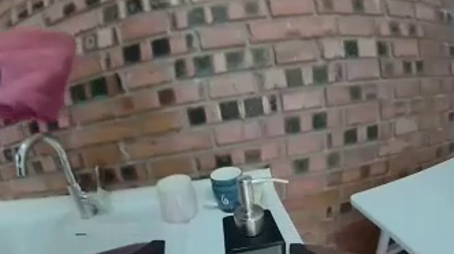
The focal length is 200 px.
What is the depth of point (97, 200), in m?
0.479
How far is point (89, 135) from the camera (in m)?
0.503
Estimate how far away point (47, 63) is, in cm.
12.1
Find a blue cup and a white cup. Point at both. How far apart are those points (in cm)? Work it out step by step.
Blue cup: pixel (229, 186), depth: about 44.3 cm
White cup: pixel (178, 198), depth: about 43.9 cm
Difference in the image plane: about 11.5 cm
Depth difference = 44.3 - 43.9 = 0.4 cm
Distance = sqrt(difference in the image plane^2 + depth difference^2) = sqrt(11.5^2 + 0.4^2) = 11.5 cm
